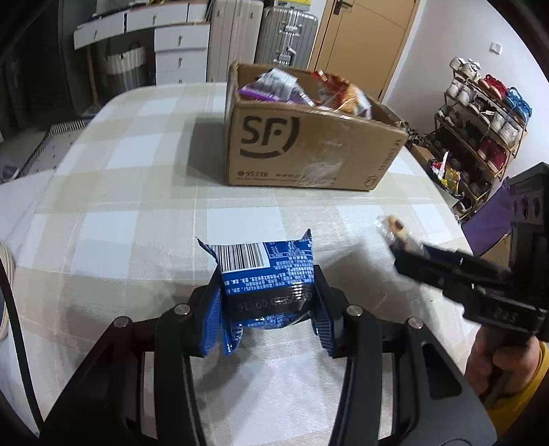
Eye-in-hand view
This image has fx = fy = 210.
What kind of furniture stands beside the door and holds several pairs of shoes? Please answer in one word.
Rack
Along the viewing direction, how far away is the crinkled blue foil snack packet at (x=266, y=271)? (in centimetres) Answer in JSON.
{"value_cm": 10.0}
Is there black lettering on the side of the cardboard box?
Yes, there is black lettering on the side of the cardboard box.
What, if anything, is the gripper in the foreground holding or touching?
The gripper in the foreground is holding a shiny blue packet.
